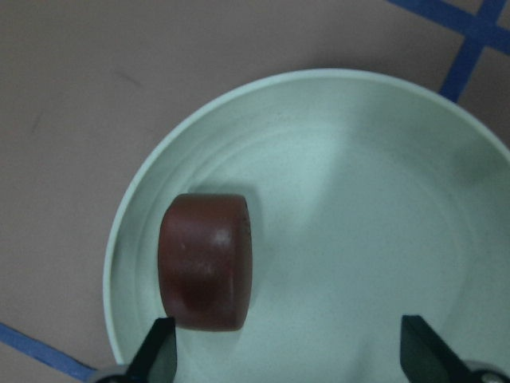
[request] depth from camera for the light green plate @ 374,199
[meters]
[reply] Approximately 0.177 m
